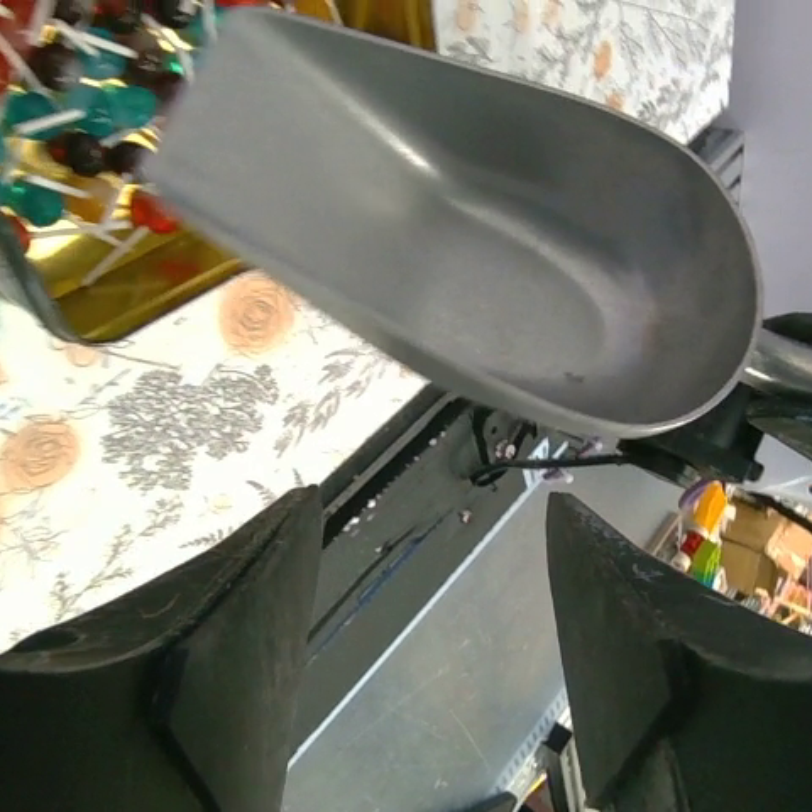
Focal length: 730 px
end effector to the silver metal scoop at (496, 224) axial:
7 centimeters
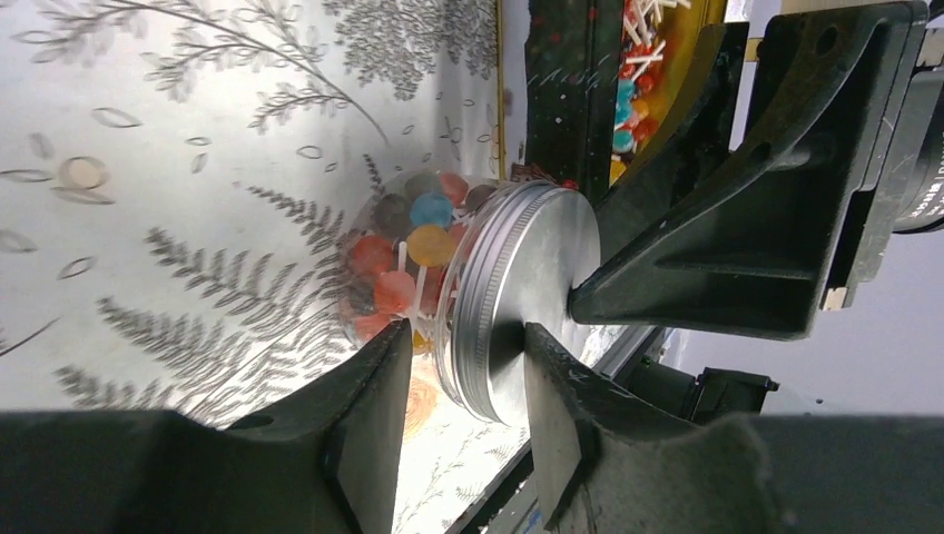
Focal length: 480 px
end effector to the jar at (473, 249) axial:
1 centimeter
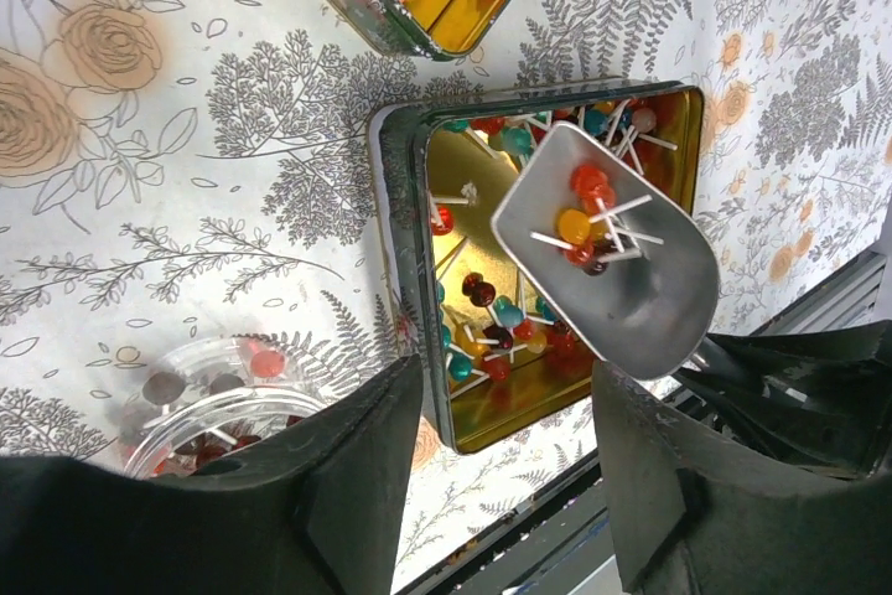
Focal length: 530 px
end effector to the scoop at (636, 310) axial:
10 centimeters
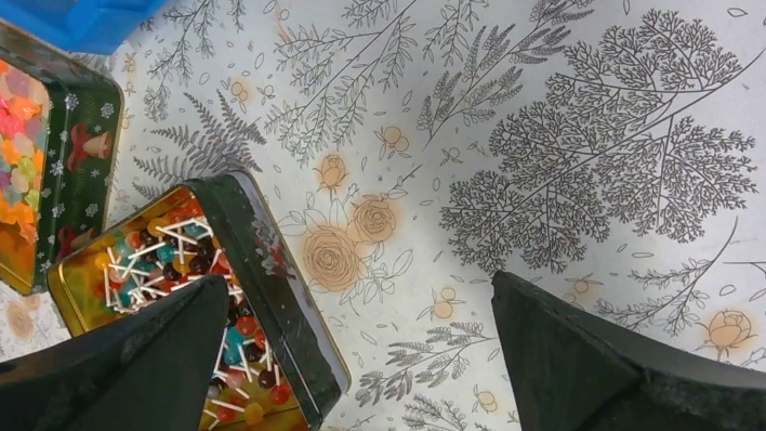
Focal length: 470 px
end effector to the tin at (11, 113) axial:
23 centimeters
